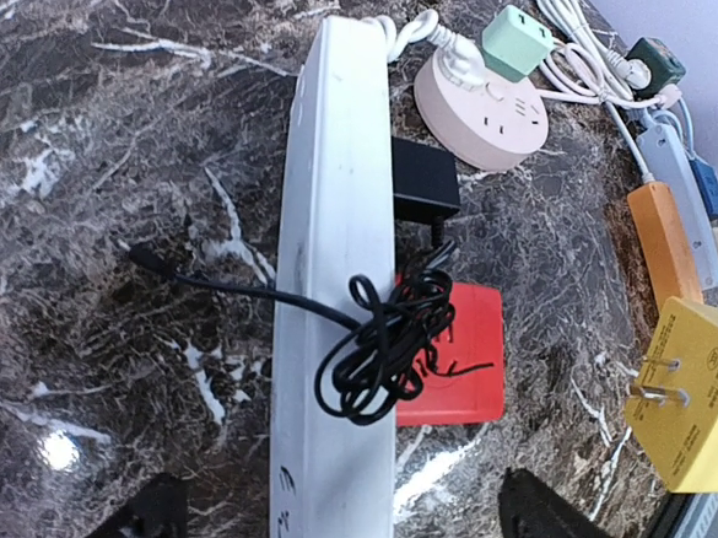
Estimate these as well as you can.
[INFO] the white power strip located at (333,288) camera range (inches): 5.2
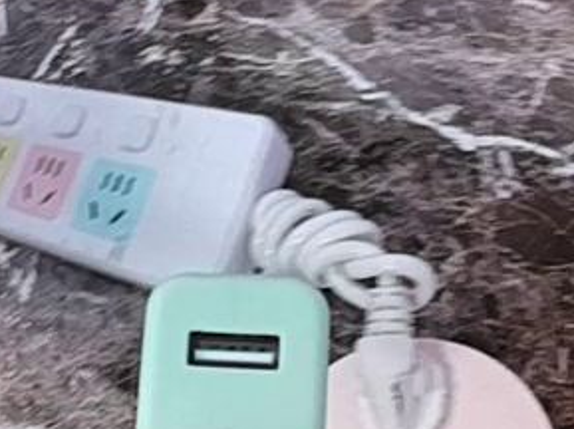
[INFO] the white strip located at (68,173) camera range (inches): 11.6
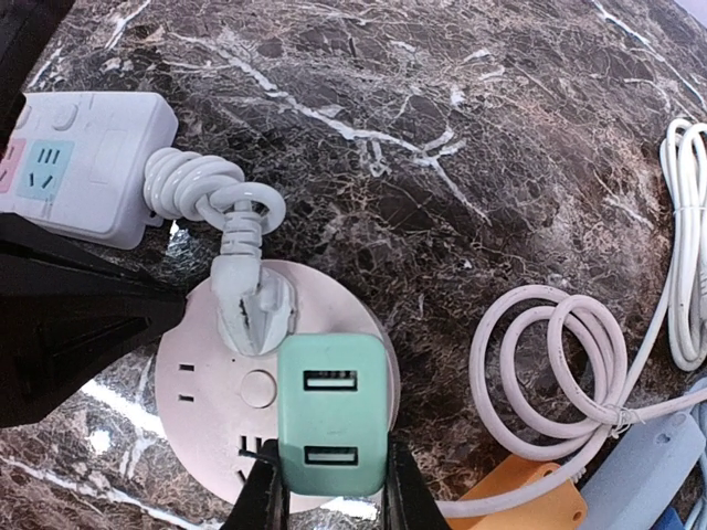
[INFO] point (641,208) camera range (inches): 7.7
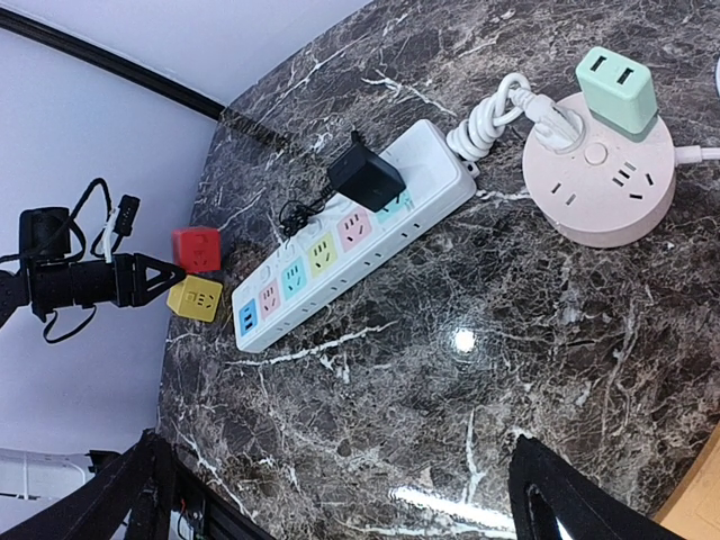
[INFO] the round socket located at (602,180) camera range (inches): 7.3
